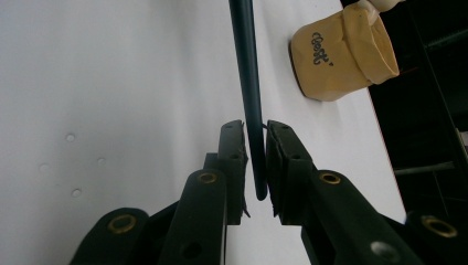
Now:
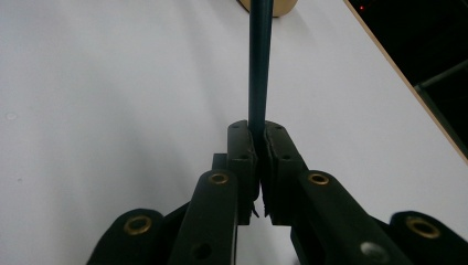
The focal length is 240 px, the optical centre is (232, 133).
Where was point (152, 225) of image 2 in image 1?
on the gripper
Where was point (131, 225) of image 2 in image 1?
on the gripper
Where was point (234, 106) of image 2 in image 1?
hidden
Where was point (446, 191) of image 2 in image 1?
out of view
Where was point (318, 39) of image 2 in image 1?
[344, 129]
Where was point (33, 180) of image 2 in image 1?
hidden
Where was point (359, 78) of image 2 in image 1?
[365, 176]
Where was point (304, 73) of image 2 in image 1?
[328, 161]
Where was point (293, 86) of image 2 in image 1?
hidden
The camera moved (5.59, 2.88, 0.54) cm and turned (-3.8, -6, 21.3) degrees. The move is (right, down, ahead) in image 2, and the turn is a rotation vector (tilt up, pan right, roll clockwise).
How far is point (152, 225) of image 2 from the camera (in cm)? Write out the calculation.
Match in image 1: it moves with the camera, so can't triangulate
Estimated depth ~ 5.7 cm
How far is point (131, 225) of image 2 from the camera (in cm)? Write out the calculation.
Match in image 1: it moves with the camera, so can't triangulate
Estimated depth ~ 5.8 cm
